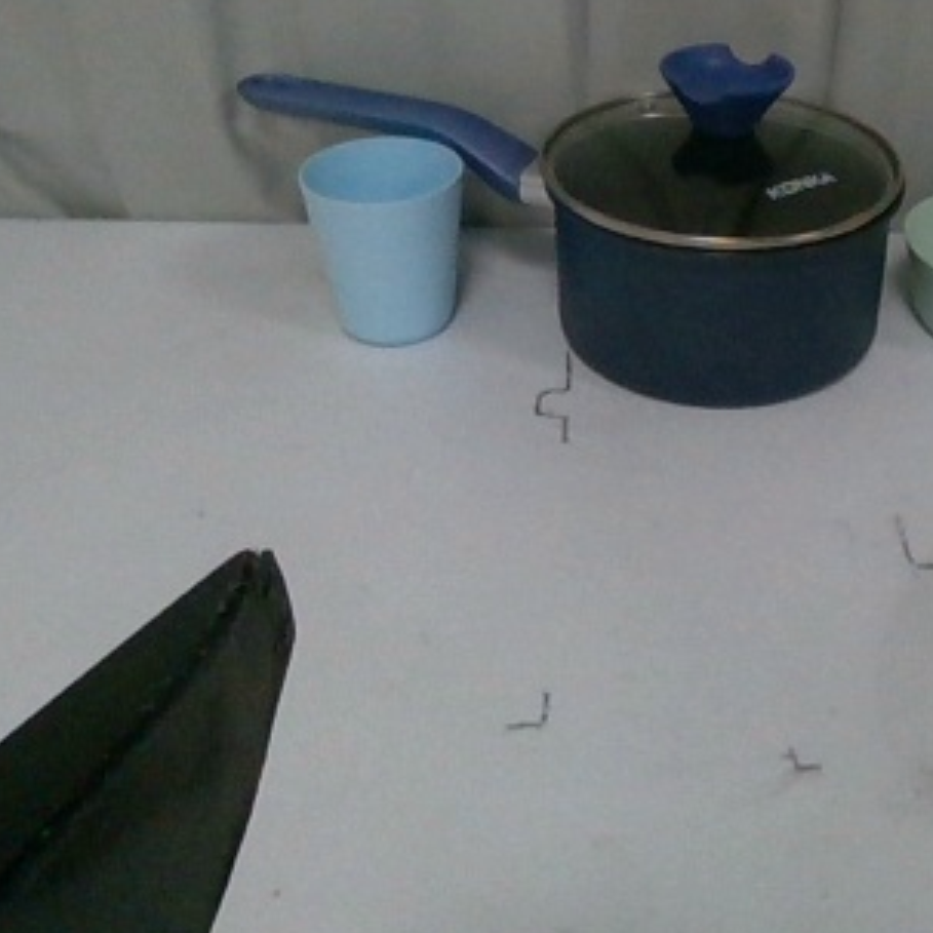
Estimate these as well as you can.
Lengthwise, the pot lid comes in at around sixteen centimetres.
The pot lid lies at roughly fifty-seven centimetres from the camera.
